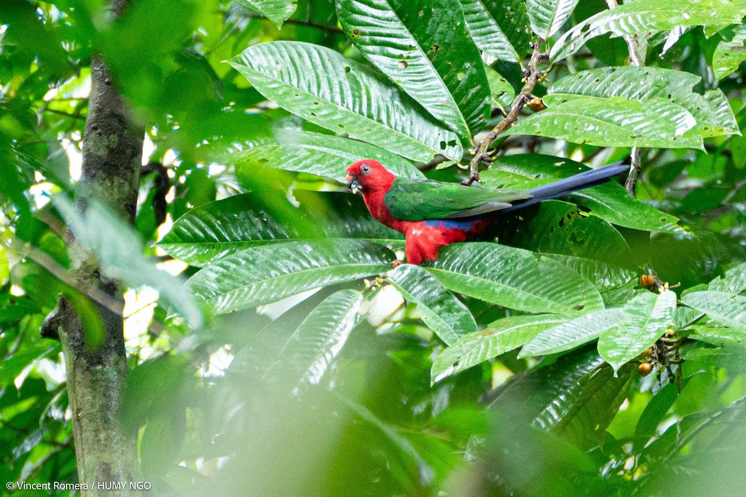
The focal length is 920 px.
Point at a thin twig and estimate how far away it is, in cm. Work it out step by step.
Pixel: (511, 115)
Opposite edges: (466, 184), (542, 40)
Span in pixels = √((542 - 466)² + (184 - 40)²) = 163 px
True span ≈ 20.9 cm
Distance = focal length · true span / span in pixels = 920 · 20.9 / 163 = 118.0 cm
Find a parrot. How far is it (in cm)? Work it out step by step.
Pixel: (450, 204)
Opposite edges: (369, 210), (626, 170)
Span in pixels = √((626 - 369)² + (210 - 170)²) = 260 px
True span ≈ 34.2 cm
Distance = focal length · true span / span in pixels = 920 · 34.2 / 260 = 121.0 cm
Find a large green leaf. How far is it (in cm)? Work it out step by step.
Pixel: (267, 227)
Opposite edges: (164, 236), (392, 230)
Span in pixels = √((392 - 164)² + (236 - 230)²) = 228 px
True span ≈ 26.1 cm
Distance = focal length · true span / span in pixels = 920 · 26.1 / 228 = 105.3 cm
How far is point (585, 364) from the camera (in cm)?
102.7
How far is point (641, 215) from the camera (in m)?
1.041
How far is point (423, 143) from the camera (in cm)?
114.1
